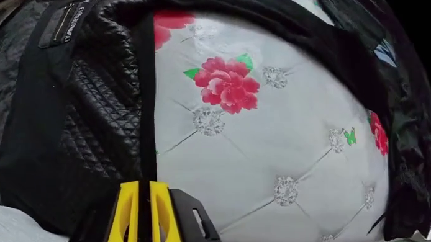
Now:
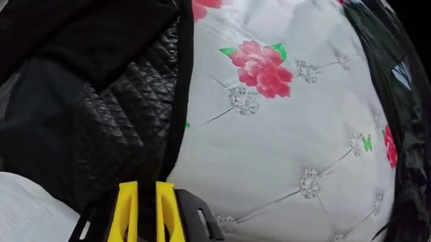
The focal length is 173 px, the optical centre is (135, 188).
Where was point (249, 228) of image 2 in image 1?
[227, 241]
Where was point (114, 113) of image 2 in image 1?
[93, 148]
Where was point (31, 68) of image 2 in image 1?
[18, 108]
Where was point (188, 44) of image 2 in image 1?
[150, 74]
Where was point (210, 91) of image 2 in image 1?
[175, 117]
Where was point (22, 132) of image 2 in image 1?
[15, 169]
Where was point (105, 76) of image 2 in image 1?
[80, 114]
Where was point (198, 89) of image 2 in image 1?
[163, 116]
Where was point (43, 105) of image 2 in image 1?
[31, 144]
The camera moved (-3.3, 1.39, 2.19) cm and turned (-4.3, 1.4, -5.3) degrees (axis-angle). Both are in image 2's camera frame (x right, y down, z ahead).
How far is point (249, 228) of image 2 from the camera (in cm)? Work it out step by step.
Match in image 1: (227, 241)
Lens distortion: too large to triangulate
Depth: about 17.6 cm
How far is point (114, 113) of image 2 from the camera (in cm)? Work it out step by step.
Match in image 1: (93, 148)
Lens distortion: too large to triangulate
Depth: about 18.2 cm
